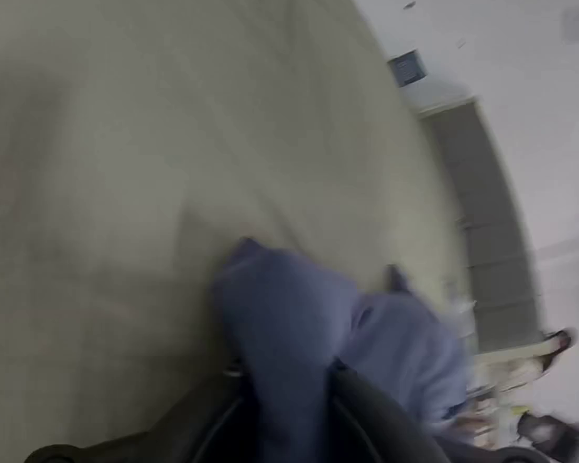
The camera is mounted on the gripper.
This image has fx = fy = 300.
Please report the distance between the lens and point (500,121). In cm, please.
110.3 cm
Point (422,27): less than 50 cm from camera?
No
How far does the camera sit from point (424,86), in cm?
130.7 cm
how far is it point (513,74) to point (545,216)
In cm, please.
83.9 cm
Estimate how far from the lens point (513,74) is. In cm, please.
115.3 cm
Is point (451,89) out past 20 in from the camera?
Yes
